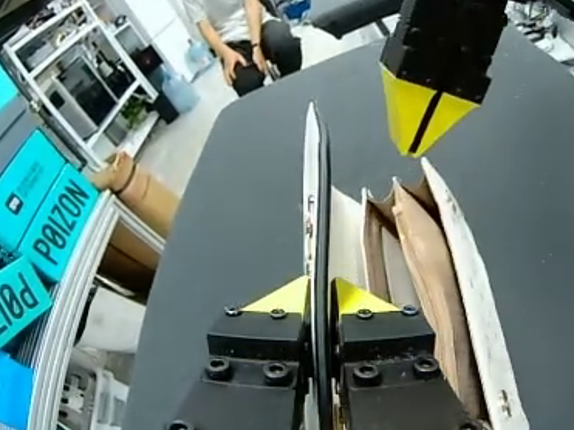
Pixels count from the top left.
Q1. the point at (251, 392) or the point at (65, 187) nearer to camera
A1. point at (251, 392)

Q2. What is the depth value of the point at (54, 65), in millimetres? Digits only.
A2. 2371

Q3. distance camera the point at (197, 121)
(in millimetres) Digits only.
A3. 3188

